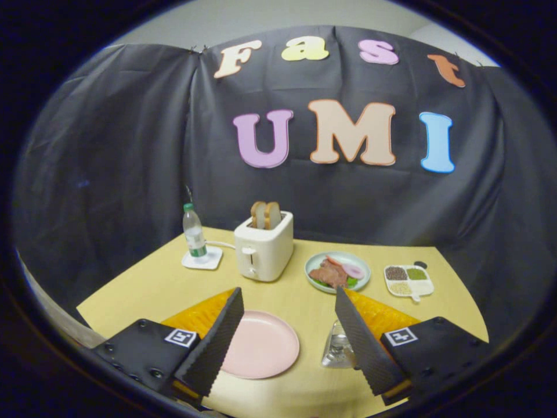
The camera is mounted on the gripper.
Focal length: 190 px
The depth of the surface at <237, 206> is 892 millimetres.
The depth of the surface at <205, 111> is 778 millimetres.
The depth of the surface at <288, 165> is 746 millimetres.
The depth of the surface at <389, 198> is 656 millimetres.
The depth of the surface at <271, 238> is 476 millimetres.
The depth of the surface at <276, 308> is 419 millimetres.
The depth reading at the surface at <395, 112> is 529 millimetres.
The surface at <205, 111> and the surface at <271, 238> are 789 millimetres apart.
